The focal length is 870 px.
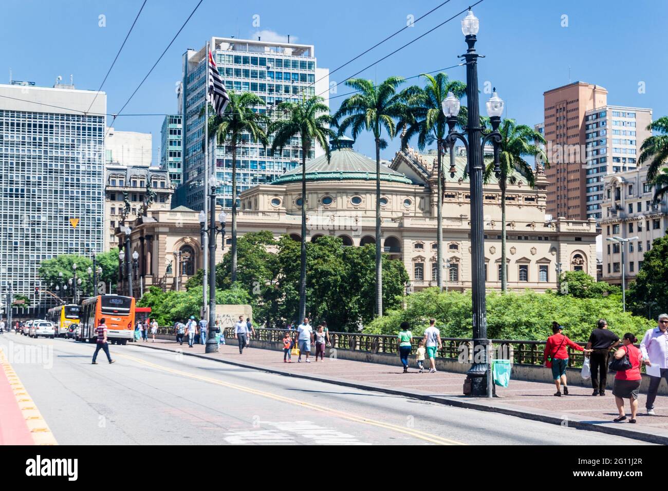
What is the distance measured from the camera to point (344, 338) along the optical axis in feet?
131

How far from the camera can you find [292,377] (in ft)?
94.9

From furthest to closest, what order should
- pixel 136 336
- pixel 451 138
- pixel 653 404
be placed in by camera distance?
1. pixel 136 336
2. pixel 451 138
3. pixel 653 404

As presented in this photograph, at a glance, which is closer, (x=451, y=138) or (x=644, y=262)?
(x=451, y=138)

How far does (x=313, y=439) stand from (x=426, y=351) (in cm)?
1869

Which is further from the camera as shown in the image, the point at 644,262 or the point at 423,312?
the point at 644,262

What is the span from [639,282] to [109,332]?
44732 mm

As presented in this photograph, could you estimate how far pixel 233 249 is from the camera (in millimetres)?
77688

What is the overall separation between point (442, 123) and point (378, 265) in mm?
11264

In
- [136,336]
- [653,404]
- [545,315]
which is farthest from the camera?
[136,336]

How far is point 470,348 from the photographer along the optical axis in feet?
98.9

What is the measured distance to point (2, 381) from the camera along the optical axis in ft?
77.0

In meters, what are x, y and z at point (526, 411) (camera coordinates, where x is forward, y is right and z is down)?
(17.50, 3.89, 3.35)

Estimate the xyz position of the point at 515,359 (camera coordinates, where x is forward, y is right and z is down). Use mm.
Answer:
(27672, 5808, 3656)

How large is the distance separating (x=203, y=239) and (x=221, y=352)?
10.3m

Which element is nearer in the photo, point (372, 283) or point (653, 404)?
point (653, 404)

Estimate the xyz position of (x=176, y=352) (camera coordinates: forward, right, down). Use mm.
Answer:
(47344, -8616, 5861)

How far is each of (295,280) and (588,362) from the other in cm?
5774

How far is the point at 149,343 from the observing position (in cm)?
6222

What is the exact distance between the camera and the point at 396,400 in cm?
2075

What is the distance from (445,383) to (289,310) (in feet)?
171

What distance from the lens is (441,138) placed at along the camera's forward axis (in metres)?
61.1
